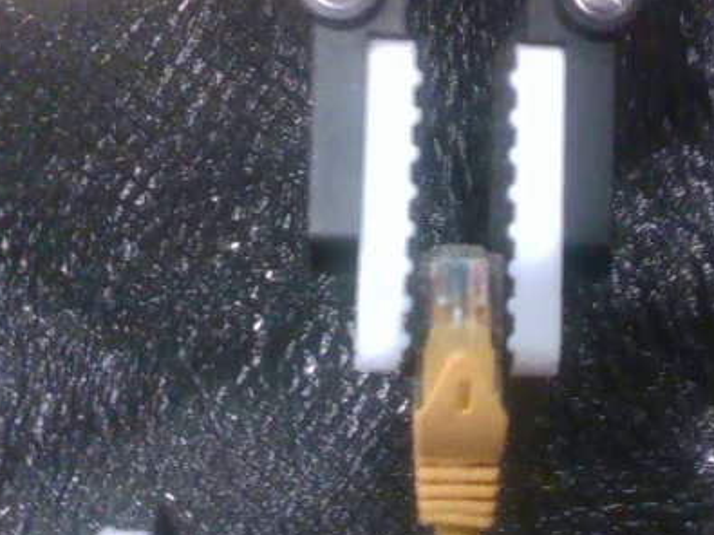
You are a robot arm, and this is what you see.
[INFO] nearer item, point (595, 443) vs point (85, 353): point (595, 443)
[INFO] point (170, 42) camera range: 0.446 m
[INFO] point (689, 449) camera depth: 0.362 m
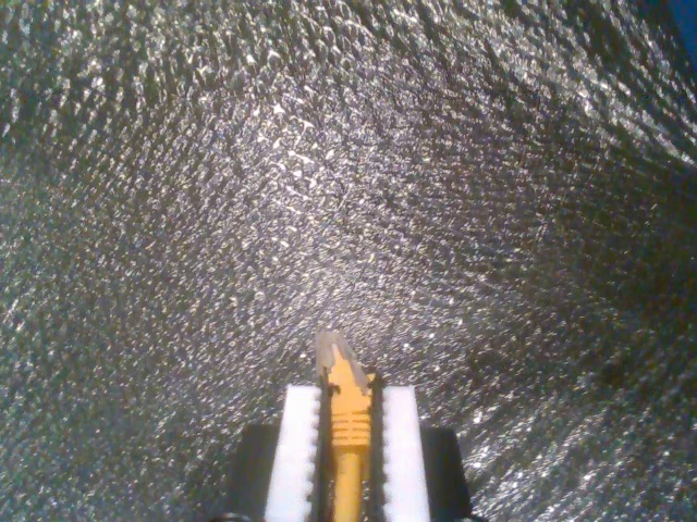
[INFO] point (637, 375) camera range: 0.314 m
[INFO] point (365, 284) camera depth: 0.328 m
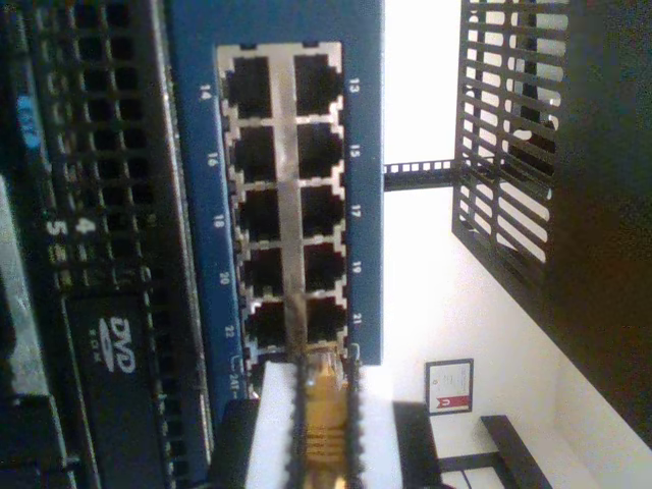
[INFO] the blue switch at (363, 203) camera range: 0.145 m
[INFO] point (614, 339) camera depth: 0.340 m
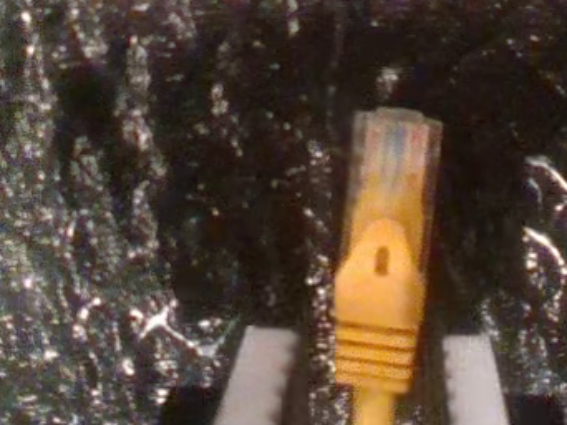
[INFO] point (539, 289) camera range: 0.148 m
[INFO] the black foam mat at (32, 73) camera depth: 0.137 m
